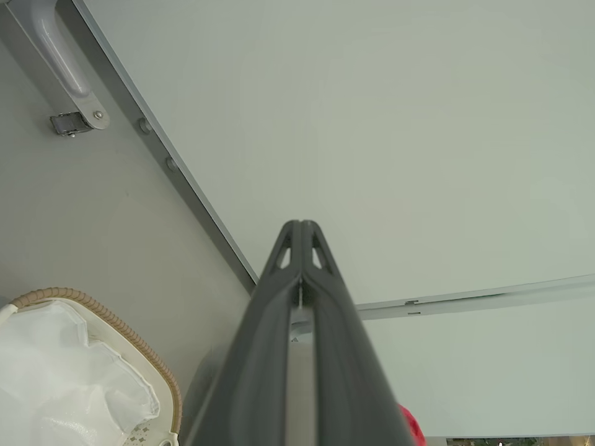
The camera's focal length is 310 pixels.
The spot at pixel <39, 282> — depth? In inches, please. 16.8
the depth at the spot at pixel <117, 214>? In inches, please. 22.6
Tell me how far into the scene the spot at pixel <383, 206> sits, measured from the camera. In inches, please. 26.4
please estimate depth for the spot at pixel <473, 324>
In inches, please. 34.1
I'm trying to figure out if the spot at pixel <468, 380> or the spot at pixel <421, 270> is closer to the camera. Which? spot at pixel <421, 270>
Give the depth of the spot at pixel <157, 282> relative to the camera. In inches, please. 24.9
